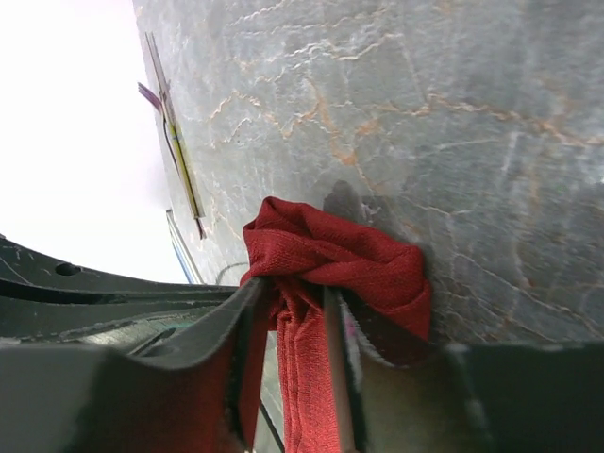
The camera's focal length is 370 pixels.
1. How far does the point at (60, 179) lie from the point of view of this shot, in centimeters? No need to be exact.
59 cm from the camera.
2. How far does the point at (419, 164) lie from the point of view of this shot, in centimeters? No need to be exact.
10 cm from the camera.
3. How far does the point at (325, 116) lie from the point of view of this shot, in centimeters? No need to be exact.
14 cm from the camera.
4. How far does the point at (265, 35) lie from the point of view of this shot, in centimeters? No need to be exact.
16 cm from the camera.
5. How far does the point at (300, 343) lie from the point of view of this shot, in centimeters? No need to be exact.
15 cm from the camera.
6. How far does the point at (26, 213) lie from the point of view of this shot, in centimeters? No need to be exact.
59 cm from the camera.
